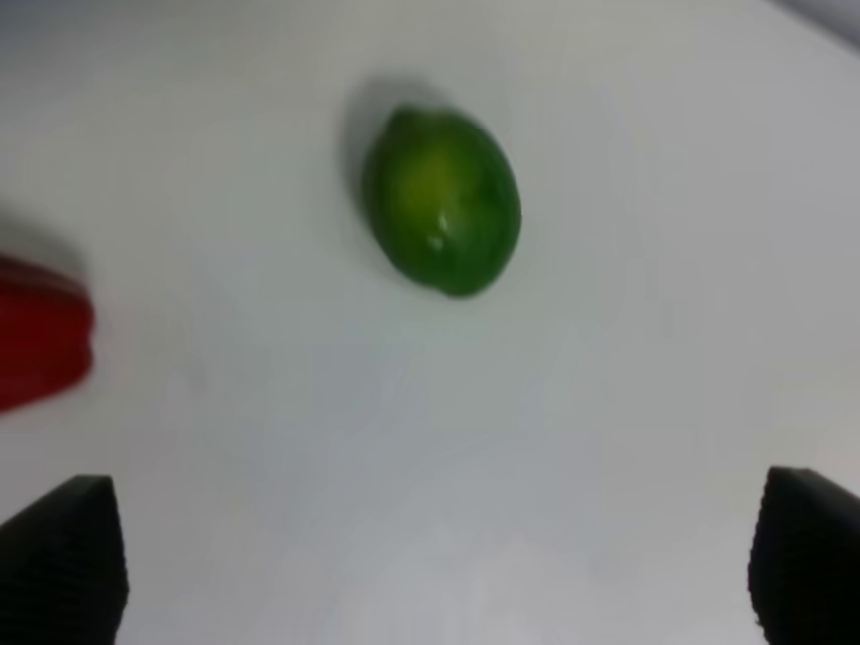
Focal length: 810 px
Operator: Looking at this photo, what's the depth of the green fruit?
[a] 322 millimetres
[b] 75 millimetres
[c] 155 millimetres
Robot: [a] 322 millimetres
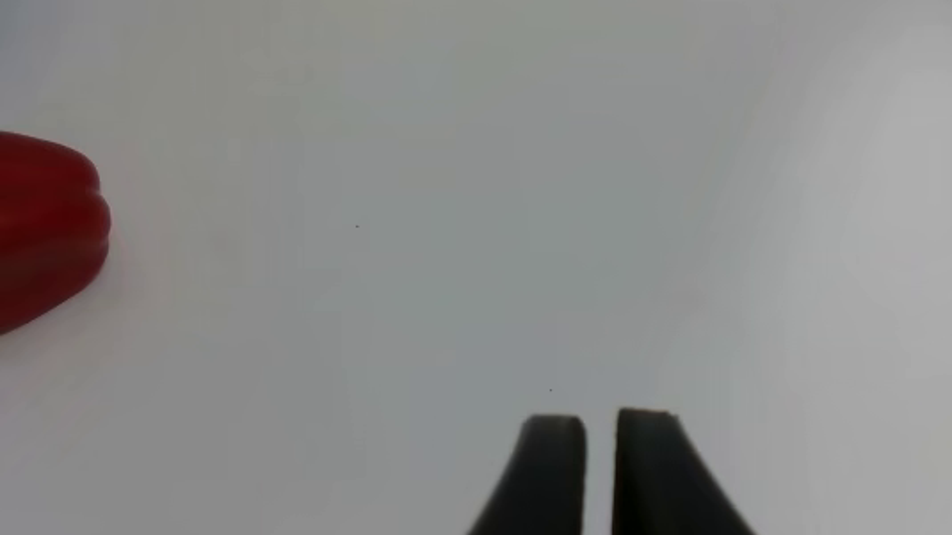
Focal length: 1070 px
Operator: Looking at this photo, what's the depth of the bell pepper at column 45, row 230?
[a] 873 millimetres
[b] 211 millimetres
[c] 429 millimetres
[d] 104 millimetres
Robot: [c] 429 millimetres
